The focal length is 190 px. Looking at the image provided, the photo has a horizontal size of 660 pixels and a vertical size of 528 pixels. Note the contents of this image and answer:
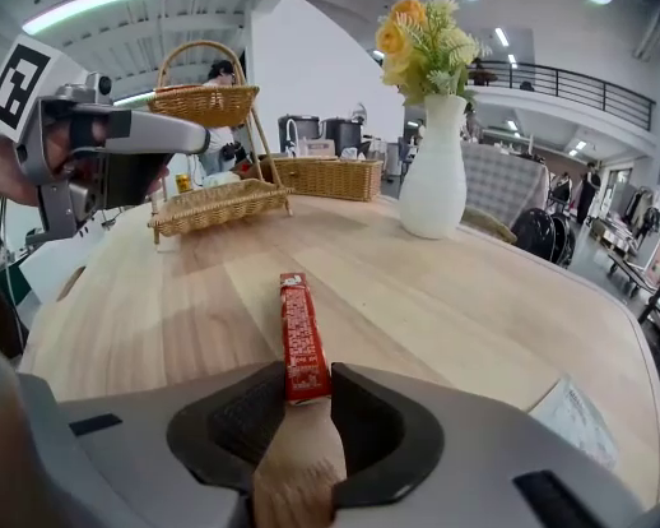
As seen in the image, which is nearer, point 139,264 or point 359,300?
point 359,300

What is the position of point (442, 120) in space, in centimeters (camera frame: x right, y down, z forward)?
(15.0, -18.6, 20.2)

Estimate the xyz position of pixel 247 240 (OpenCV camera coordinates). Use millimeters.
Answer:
(-123, -36, 272)

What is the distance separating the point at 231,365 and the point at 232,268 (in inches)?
4.94

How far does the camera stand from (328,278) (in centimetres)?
19.6

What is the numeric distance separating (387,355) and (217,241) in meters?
0.276

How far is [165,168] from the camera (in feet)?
0.402

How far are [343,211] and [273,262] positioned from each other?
0.720 ft

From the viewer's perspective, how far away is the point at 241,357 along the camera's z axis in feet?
0.381

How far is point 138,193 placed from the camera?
118 mm

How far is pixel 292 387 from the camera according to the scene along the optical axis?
94 mm

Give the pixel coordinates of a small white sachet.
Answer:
[570, 415]

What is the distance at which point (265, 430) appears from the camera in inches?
2.93

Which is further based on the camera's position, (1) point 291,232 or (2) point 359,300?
(1) point 291,232

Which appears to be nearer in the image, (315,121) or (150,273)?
(150,273)

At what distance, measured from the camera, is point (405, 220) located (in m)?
0.291

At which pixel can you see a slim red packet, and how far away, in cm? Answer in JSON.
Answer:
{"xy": [301, 330], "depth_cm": 11.7}

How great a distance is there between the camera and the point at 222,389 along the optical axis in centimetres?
6.5

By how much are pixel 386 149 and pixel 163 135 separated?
455.0cm
